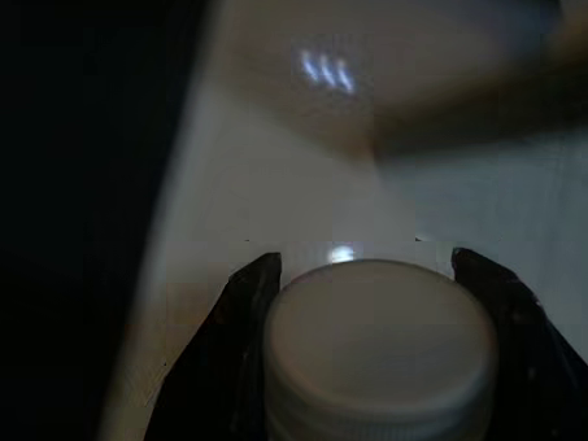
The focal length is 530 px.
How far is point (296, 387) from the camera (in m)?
0.069
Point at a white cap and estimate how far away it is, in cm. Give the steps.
Location: (379, 349)
Edge pixels: (266, 383), (492, 383)
Apparent size = 492 - 266 = 226 px
Physical size ≈ 3.1 cm
Distance from the camera = focal length × physical size / apparent size = 530 × 3.1 / 226 = 7.3 cm
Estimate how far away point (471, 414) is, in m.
0.069
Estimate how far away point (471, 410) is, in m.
0.069
